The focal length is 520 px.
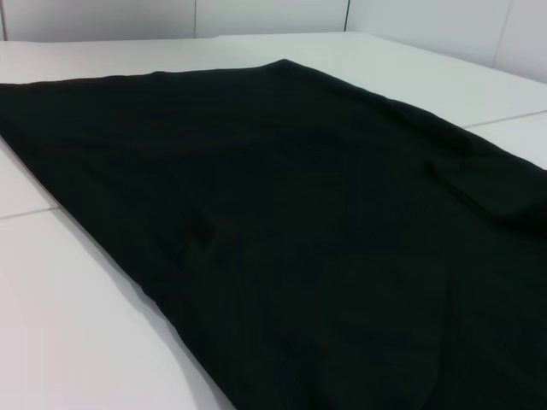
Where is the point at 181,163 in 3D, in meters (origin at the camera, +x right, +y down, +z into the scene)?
(-0.079, -0.042, 0.481)

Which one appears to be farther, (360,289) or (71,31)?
(71,31)

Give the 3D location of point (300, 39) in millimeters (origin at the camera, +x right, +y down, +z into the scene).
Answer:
(69, -353, 1091)

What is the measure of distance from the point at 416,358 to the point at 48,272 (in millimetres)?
225

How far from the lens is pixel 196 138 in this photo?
21.11 inches

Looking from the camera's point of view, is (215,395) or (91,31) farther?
(91,31)

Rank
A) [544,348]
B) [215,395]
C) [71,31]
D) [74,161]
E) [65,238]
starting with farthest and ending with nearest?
[71,31] → [74,161] → [65,238] → [544,348] → [215,395]

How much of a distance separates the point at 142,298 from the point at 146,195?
133 mm

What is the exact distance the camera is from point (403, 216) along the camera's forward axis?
434 mm

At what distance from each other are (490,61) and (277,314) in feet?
3.069

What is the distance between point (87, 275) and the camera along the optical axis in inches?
12.88

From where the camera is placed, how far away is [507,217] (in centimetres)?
44.5

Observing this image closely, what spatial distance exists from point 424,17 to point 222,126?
0.747 m

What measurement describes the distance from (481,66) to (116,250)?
0.908 meters

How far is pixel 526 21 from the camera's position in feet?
3.207

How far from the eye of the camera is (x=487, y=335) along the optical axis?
1.009 feet

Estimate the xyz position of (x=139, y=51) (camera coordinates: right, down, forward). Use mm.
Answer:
(-210, -259, 863)

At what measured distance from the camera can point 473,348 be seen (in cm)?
29.6

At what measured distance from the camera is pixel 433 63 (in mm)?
1011

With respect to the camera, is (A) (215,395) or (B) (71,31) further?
(B) (71,31)

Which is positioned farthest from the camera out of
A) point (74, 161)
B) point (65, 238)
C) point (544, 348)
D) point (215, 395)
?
point (74, 161)

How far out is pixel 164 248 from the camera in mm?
357

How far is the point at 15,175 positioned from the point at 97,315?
207 mm
